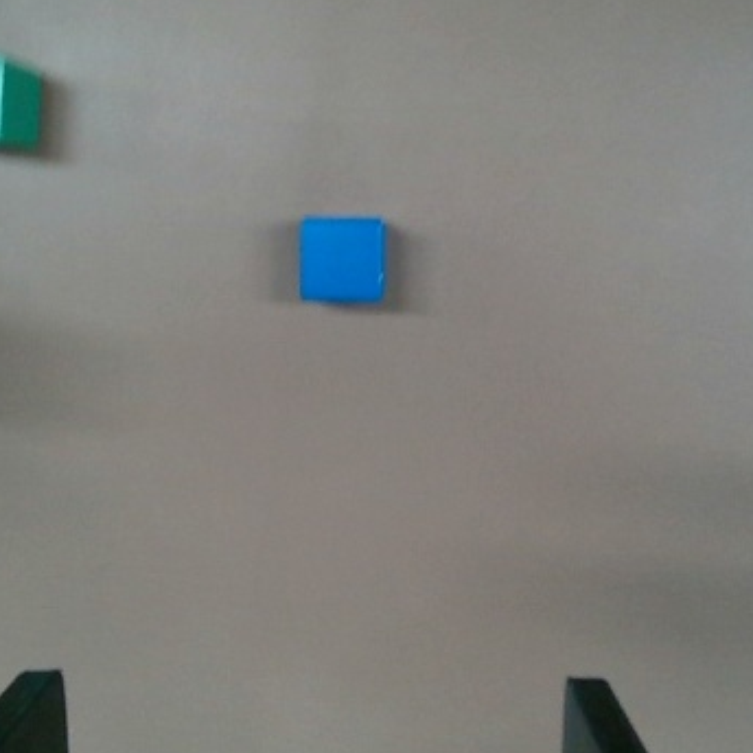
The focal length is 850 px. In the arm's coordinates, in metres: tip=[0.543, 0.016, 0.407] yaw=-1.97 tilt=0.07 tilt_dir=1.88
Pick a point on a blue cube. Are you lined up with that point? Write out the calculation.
Blue cube: at (342, 259)
Spot straight below the gripper: (389, 380)
Gap right in the image ~ -0.026 m
Gap up in the image ~ 0.080 m
Image right, in the arm's axes = (cos(yaw), sin(yaw)) = (cos(-1.97), sin(-1.97)) = (-0.389, -0.921)
Image up, in the arm's axes = (-sin(yaw), cos(yaw)) = (0.921, -0.389)
Move = gap right * image right + gap up * image up = -0.026 * (-0.389, -0.921) + 0.080 * (0.921, -0.389) = (0.084, -0.007) m
Goal = tip + move = (0.543, 0.016) + (0.084, -0.007) = (0.627, 0.009) m
Distance to move = sqrt(0.084**2 + (-0.007)**2) = 0.084 m
Lined up (within 0.02 m)? 0.084 >= 0.02, so no
